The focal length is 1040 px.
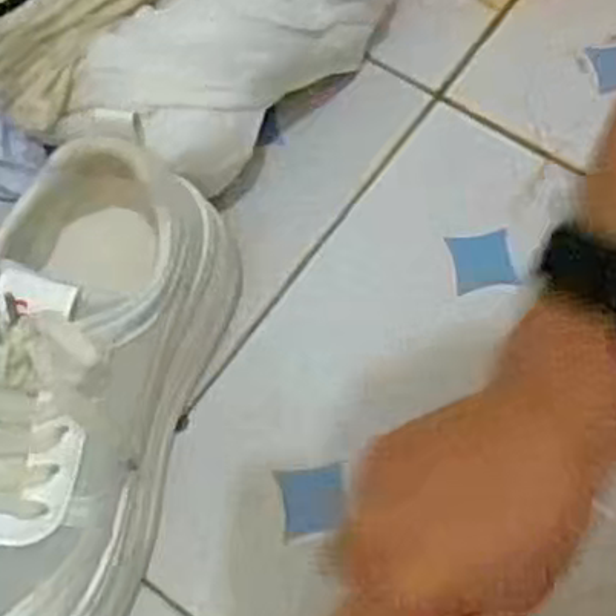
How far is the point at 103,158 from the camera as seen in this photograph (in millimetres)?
442

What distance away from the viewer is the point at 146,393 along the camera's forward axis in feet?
1.433

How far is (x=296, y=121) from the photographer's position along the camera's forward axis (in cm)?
57.4

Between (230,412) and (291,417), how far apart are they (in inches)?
1.18

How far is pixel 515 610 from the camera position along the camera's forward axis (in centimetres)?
34.8

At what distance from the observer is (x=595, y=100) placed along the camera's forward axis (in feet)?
1.851

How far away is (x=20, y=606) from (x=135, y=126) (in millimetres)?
198

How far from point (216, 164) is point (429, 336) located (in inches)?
5.40

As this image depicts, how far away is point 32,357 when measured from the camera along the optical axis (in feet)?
1.311

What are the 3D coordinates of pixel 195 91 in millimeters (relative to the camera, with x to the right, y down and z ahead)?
(-54, -103, 489)

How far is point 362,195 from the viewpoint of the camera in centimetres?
55.5

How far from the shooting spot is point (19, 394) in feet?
1.347

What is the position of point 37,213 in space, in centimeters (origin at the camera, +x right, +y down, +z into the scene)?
(-11.9, -4.2, 45.6)

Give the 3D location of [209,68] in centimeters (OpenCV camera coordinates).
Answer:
(-4.7, -11.5, 49.0)

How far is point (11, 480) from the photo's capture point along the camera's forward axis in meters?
0.411

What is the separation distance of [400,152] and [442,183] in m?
0.028
